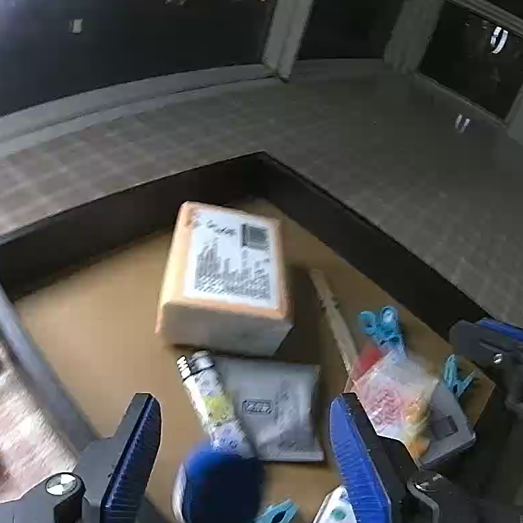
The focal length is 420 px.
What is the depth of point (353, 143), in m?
0.638
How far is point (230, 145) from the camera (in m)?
0.531
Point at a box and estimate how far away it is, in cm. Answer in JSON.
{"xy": [224, 296], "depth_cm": 26.7}
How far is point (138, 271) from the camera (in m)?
0.331
